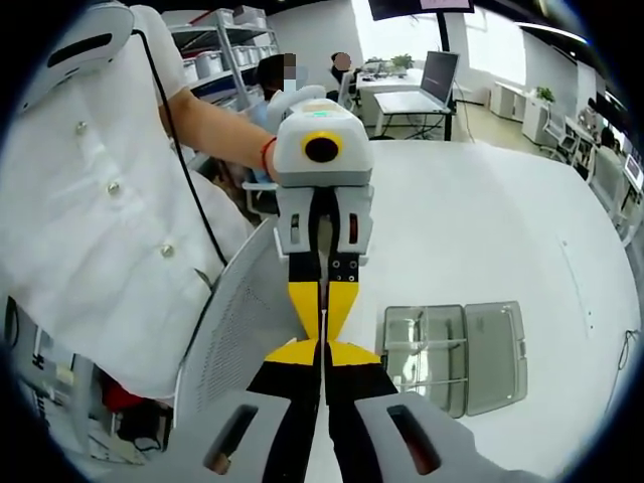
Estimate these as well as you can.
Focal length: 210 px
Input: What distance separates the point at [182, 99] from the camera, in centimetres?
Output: 22.8 cm.
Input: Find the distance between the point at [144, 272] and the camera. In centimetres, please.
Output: 14.1 cm.
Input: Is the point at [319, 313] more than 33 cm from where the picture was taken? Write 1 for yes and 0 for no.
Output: 0
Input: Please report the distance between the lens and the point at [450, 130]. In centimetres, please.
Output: 74.6 cm.
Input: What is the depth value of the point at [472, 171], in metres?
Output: 0.477 m.
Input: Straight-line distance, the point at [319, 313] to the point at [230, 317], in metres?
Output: 0.151 m.
